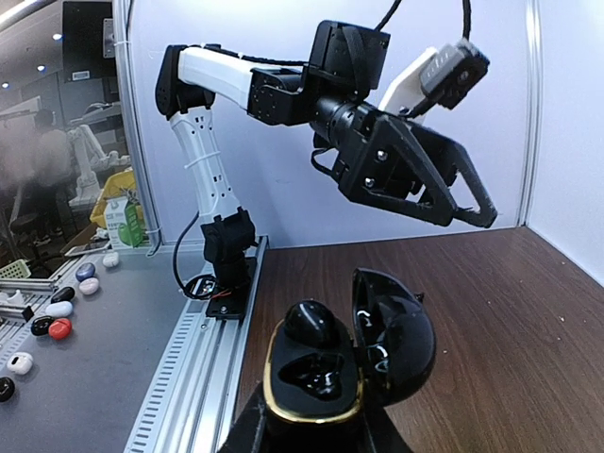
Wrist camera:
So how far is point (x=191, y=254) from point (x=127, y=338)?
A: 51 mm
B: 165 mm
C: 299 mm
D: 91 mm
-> C
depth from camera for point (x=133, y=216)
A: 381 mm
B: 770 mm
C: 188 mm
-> B
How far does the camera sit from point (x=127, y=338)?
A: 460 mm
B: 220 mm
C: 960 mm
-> A
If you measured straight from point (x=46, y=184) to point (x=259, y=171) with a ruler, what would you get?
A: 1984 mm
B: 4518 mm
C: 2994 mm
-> C
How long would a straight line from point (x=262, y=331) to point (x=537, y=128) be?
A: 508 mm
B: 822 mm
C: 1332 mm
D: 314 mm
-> B
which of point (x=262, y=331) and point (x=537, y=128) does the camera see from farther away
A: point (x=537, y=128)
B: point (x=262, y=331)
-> A
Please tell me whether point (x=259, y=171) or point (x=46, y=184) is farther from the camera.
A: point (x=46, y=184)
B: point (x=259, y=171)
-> A
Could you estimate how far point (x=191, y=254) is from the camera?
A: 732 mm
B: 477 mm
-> A
